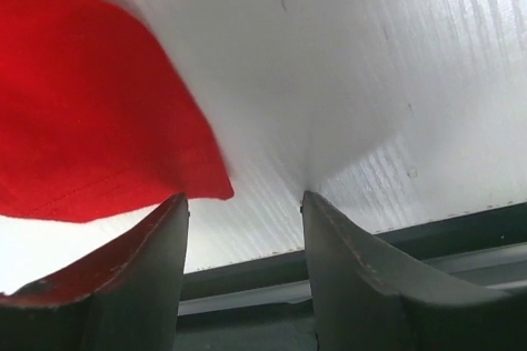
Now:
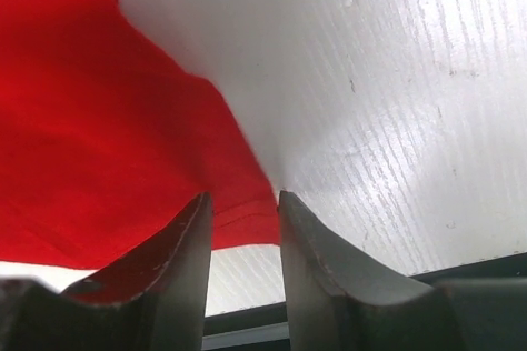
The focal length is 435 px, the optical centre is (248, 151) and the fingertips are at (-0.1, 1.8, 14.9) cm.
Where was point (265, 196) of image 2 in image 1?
[205, 141]
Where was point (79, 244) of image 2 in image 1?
[13, 190]
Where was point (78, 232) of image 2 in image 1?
[11, 177]
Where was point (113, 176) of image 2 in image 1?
[45, 118]
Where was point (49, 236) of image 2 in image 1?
out of view
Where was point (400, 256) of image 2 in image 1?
[361, 210]
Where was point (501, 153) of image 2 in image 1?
[463, 85]
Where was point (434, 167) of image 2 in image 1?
[387, 103]
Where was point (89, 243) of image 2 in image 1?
[23, 189]
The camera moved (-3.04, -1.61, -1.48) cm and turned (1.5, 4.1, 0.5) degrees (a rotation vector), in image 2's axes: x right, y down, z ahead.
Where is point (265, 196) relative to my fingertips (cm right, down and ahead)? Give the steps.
In image 1: (205, 141)
Lens distortion: small
With the camera's turn undone = (205, 141) rotated by (-1.5, -4.1, -0.5) degrees = (173, 153)
Disparity in x = 173 - 265 = -92 px
Pixels from centre = 173 - 248 = -75 px
Depth = (focal length * move right - pixels from centre * move ahead) / disparity = (435 * (-3.04) - (-75) * (-1.48)) / (-92) = (-1322.4 - 111) / (-92) = -1433.4 / (-92) = 15.6 cm
Right of the camera = (x - centre x) * depth / focal length = (265 - 248) * 15.6 / 435 = 0.6 cm
Down from the camera = (y - centre y) * depth / focal length = (196 - 151) * 15.6 / 435 = 1.6 cm
From the fingertips = (right, down, depth) - fingertips = (0.6, 1.6, 15.6) - (-0.1, 1.8, 14.9) = (0.7, -0.2, 0.7) cm
Is that point where the fingertips would close? yes
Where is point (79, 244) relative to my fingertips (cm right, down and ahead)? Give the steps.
In image 1: (13, 190)
Lens distortion: small
With the camera's turn undone = (13, 190) rotated by (-1.5, -4.1, -0.5) degrees = (-29, 206)
Disparity in x = -29 - 79 = -108 px
Pixels from centre = -29 - 248 = -277 px
Depth = (focal length * move right - pixels from centre * move ahead) / disparity = (435 * (-3.04) - (-277) * (-1.48)) / (-108) = (-1322.4 - 409.96) / (-108) = -1732.36 / (-108) = 16.0 cm
Right of the camera = (x - centre x) * depth / focal length = (79 - 248) * 16.0 / 435 = -6.2 cm
Down from the camera = (y - centre y) * depth / focal length = (244 - 151) * 16.0 / 435 = 3.4 cm
From the fingertips = (right, down, depth) - fingertips = (-6.2, 3.4, 16.0) - (-0.1, 1.8, 14.9) = (-6.1, 1.6, 1.1) cm
Is that point where the fingertips would close? no
